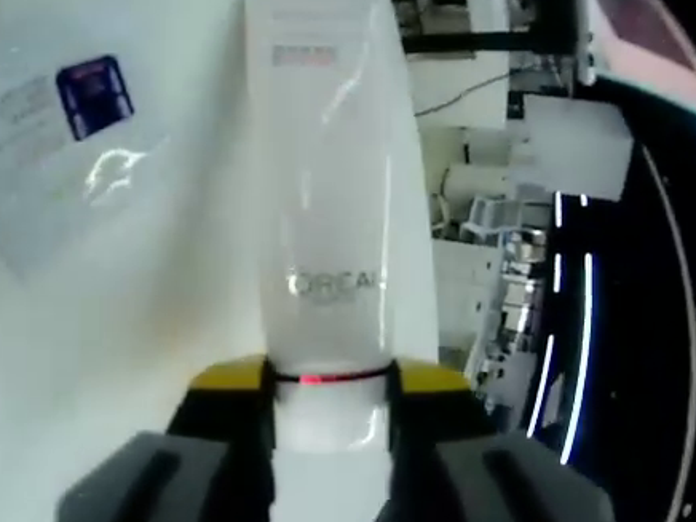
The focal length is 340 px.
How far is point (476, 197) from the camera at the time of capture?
10.529 feet

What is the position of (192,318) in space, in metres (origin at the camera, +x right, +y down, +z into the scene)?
(-0.061, 0.024, 0.121)

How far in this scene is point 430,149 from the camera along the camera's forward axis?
295.7cm

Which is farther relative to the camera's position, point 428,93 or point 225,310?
point 428,93

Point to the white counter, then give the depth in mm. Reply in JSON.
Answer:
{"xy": [158, 363], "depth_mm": 109}

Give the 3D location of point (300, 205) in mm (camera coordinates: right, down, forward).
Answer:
(-15, -17, 103)

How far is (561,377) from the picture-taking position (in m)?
4.192

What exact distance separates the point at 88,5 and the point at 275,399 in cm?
14.0

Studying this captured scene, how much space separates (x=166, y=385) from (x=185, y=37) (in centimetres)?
13.2

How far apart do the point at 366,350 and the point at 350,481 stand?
35.2 centimetres

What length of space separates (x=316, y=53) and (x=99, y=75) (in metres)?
0.072

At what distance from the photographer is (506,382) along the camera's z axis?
460.3 cm

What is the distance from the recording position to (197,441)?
6.6 centimetres

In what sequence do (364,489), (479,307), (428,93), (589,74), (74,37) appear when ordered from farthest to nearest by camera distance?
(479,307)
(428,93)
(364,489)
(589,74)
(74,37)

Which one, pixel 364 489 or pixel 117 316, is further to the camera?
pixel 364 489

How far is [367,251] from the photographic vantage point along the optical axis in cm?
10.8

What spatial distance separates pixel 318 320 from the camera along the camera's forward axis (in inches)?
4.23

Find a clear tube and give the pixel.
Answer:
[329,187]

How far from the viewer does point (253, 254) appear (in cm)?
14.4
